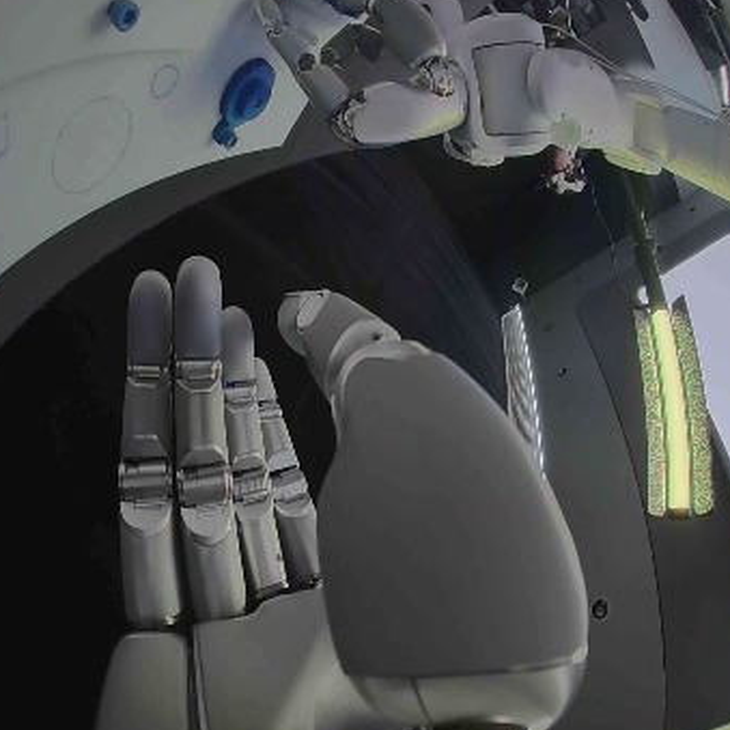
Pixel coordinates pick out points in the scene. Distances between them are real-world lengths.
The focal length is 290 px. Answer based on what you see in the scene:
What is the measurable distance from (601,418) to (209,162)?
2429 millimetres

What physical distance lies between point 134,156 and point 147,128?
0.073ft

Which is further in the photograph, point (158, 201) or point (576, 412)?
point (576, 412)

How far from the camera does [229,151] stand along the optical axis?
0.291 metres

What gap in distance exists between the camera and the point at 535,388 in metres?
2.348

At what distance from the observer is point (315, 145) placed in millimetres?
517

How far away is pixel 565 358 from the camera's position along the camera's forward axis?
2.257 metres

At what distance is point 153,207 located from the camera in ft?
0.753

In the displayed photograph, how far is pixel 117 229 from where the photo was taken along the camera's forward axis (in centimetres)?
19.6

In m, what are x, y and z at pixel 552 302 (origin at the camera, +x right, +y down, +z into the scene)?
(1.996, -0.584, 2.750)

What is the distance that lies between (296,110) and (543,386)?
101.59 inches

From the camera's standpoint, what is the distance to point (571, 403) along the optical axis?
197.2 centimetres

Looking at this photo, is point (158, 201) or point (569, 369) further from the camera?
point (569, 369)

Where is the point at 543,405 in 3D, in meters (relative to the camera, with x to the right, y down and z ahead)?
(1.503, 0.231, 2.173)

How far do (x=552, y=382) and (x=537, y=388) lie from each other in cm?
14.5

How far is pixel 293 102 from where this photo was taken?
323 millimetres

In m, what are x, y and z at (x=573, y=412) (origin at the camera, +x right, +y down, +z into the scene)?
(1.631, 0.240, 1.922)

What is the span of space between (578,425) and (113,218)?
8.181ft

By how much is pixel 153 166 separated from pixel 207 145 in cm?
6.8

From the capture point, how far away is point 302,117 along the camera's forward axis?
38.4 centimetres
